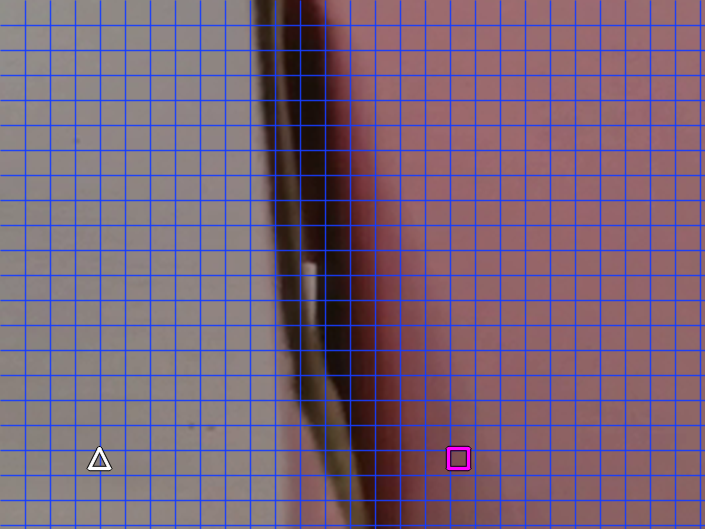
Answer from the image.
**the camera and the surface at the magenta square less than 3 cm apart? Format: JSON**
{"estimate": false}

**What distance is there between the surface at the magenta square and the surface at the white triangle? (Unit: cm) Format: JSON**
{"estimate_cm": 15.9}

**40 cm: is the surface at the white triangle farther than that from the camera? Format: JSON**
{"estimate": false}

